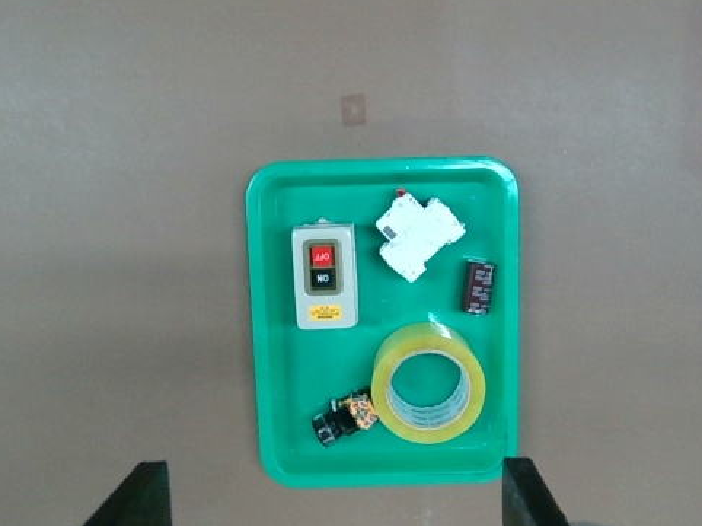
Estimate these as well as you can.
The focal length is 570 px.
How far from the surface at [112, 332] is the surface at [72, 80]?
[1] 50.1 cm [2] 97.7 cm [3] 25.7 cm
3
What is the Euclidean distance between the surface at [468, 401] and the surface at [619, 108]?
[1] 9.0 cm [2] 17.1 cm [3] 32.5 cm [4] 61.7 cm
3
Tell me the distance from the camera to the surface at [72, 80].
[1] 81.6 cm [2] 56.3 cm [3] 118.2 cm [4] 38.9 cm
2
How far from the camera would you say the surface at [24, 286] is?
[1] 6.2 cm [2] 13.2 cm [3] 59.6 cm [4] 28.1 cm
3
